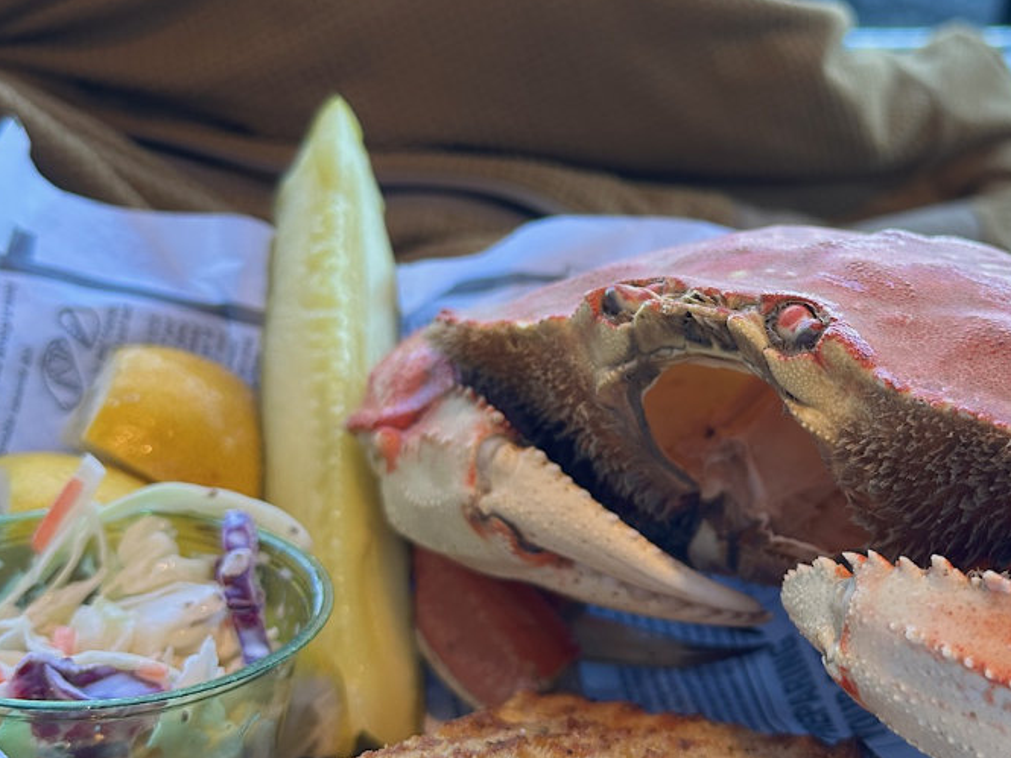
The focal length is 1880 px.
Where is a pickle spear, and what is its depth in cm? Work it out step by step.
Location: (315, 413)
Edge pixels: (320, 113), (365, 746)
Size in pixels = √((365 − 320)² + (746 − 113)²) = 635 px
Physical size ≈ 11.2 cm
Depth = focal length × physical size ÷ size in pixels = 1880 × 11.2 ÷ 635 = 33.2 cm
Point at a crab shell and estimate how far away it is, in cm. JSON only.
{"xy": [929, 410], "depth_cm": 26.2}
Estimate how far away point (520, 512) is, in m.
0.29
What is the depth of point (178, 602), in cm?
28.4
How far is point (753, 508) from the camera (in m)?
0.32
